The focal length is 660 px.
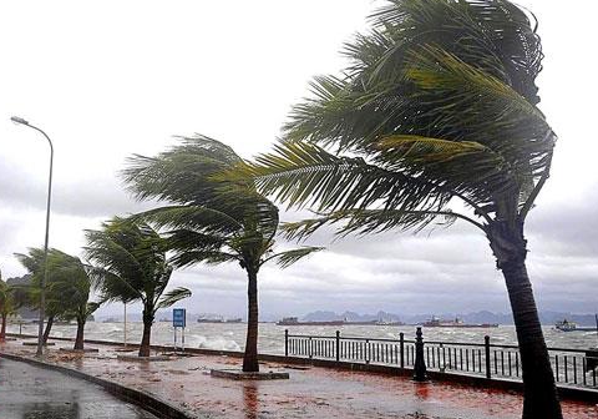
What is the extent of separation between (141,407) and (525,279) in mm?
7452

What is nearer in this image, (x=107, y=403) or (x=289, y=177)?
(x=289, y=177)

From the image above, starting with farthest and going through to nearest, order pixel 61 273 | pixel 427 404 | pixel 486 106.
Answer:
1. pixel 61 273
2. pixel 427 404
3. pixel 486 106

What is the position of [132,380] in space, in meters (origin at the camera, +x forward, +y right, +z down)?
(15.46, -3.96, 4.08)

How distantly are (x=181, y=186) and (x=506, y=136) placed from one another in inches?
430

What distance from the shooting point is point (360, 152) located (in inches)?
339

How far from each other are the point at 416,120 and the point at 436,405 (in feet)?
18.9

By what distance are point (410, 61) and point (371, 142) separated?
1.05 metres

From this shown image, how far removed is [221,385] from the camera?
14.9m

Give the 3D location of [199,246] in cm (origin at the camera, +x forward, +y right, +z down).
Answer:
(1723, -260, 96)

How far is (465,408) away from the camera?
37.4 ft

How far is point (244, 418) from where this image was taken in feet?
32.1

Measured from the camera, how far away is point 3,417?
9931 mm

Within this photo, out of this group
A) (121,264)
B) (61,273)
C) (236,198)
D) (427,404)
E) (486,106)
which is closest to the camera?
(486,106)

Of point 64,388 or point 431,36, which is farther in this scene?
point 64,388

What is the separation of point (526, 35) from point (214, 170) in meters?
9.74

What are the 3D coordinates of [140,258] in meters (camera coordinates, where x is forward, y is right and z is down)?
(24.67, -6.00, 1.86)

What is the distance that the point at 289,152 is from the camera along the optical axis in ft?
25.5

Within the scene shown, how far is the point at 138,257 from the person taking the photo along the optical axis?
2456 centimetres

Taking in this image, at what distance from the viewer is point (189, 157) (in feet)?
55.0

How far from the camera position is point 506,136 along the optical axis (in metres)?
7.48

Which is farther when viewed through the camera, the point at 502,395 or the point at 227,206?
the point at 227,206

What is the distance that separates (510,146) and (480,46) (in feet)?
4.78
